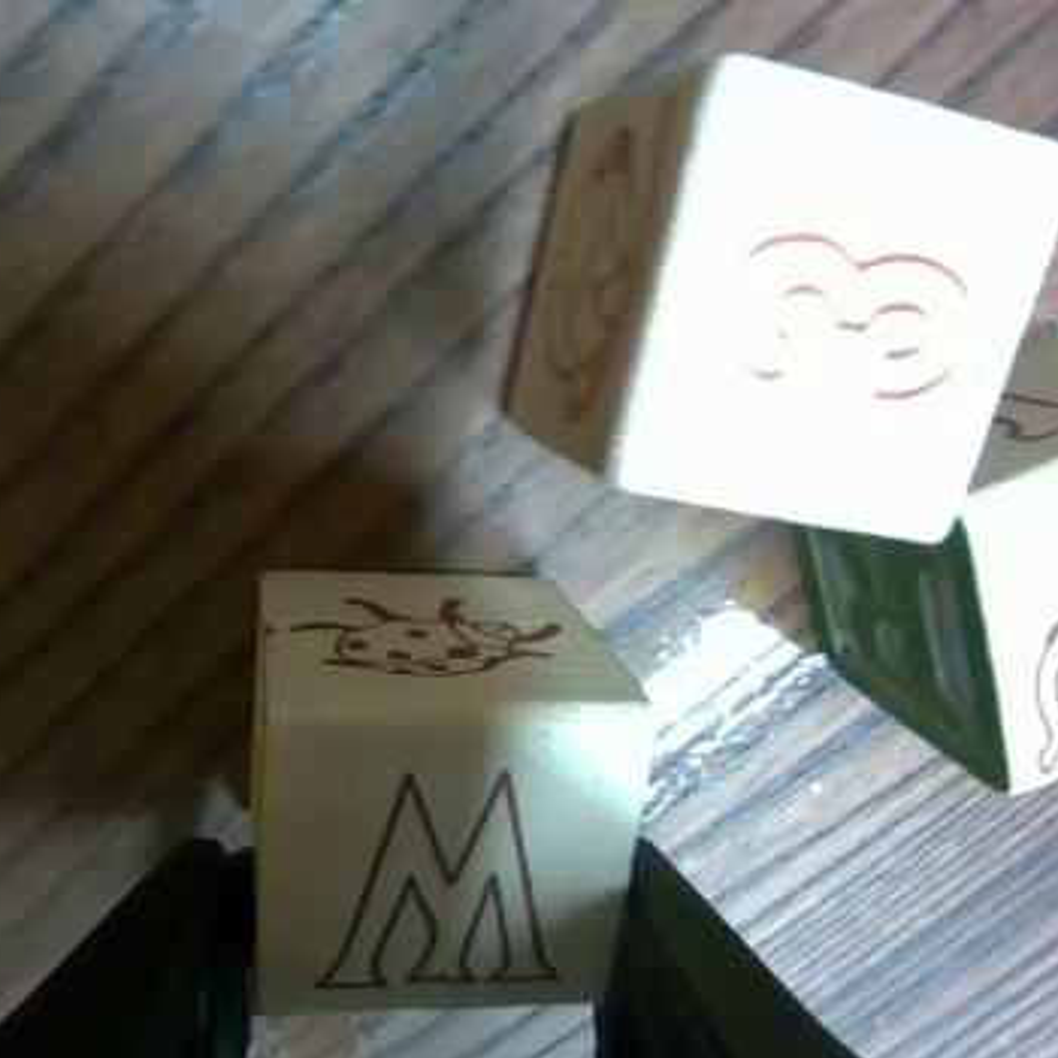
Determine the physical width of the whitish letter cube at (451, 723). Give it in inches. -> The real width of the whitish letter cube at (451, 723) is roughly 1.2 in.
